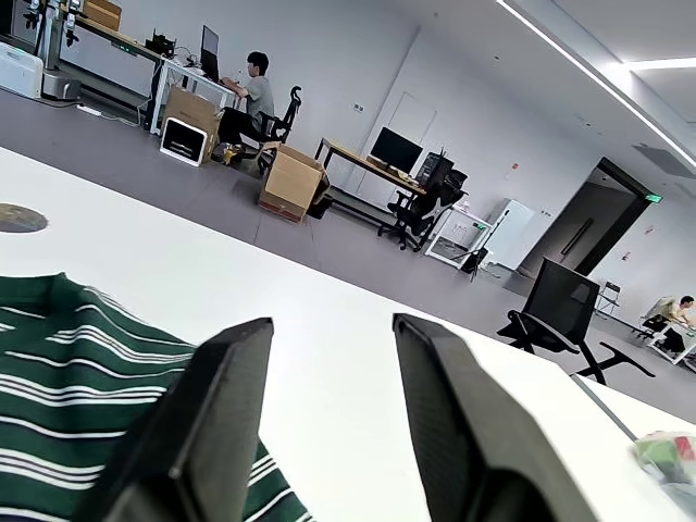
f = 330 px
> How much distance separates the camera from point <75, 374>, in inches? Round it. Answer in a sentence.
The distance between the lens and point <75, 374> is 7 in.
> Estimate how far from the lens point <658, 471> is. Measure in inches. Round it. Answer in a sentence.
Point <658, 471> appears at a camera distance of 17 in.
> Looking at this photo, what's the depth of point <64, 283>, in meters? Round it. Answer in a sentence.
Measured from the camera, point <64, 283> is 0.23 m away.
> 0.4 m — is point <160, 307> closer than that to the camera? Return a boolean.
True
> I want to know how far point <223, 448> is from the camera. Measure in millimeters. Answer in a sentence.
Measured from the camera, point <223, 448> is 64 mm away.
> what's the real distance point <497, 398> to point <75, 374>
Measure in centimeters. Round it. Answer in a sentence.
The 3D distance between point <497, 398> and point <75, 374> comes to 21 cm.
